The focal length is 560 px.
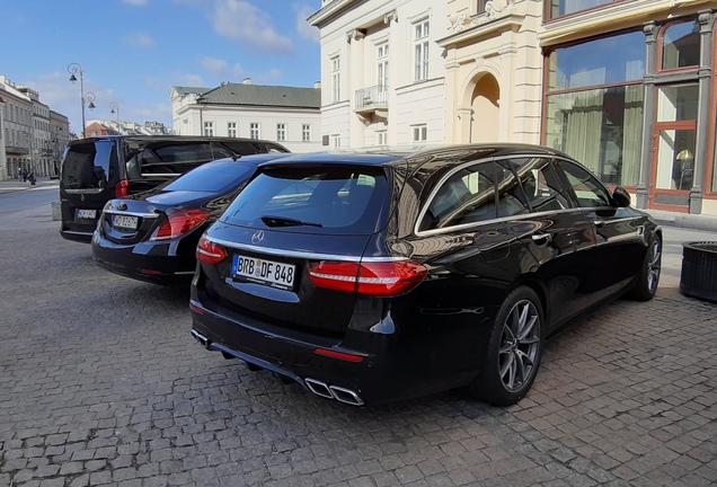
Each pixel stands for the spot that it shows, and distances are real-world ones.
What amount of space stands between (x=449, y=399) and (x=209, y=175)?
4.16 metres

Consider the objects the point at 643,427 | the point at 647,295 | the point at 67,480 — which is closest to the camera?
the point at 67,480

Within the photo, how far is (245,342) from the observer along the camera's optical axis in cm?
335

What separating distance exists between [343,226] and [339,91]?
100 feet

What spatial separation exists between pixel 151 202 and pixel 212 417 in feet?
10.3

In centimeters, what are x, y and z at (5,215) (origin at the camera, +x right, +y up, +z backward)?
(-1166, 91, -1833)

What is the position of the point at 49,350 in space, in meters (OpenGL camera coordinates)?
(-2.65, -0.91, -4.75)

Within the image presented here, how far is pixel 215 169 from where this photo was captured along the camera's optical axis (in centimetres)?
670

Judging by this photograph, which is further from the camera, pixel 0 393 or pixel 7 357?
pixel 7 357

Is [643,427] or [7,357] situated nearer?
[643,427]

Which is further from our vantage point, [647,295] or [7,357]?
[647,295]

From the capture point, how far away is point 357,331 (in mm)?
2893

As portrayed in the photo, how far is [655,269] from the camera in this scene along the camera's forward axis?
6.16m

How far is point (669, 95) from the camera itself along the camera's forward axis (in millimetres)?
14820

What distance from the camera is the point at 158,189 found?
658 cm

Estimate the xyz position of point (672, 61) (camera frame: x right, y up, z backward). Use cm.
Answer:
(827, 479, -1462)

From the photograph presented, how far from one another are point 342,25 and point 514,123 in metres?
16.1

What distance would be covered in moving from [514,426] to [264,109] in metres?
69.7

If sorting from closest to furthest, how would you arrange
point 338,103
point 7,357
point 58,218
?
point 7,357 → point 58,218 → point 338,103

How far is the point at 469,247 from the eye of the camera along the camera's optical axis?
3.28 meters

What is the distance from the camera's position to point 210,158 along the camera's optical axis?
9.07 meters

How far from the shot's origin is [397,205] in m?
3.11

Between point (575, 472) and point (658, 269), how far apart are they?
4181 millimetres
